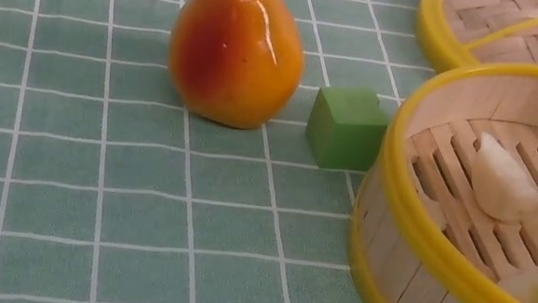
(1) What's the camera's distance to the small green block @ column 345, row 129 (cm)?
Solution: The small green block @ column 345, row 129 lies at roughly 47.1 centimetres from the camera.
